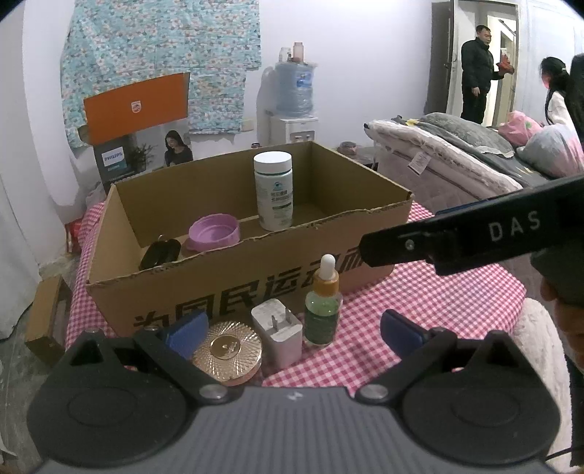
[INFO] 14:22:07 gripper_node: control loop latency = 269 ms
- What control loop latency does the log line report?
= 269 ms
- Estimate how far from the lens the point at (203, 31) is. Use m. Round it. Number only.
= 1.25
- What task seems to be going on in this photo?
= Packing or unpacking a cardboard box
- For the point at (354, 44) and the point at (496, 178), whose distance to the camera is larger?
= point at (354, 44)
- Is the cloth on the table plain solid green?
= No
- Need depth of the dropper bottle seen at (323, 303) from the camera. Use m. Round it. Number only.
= 0.22
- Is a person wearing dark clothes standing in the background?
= Yes
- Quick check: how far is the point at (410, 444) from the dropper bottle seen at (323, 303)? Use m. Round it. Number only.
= 0.18
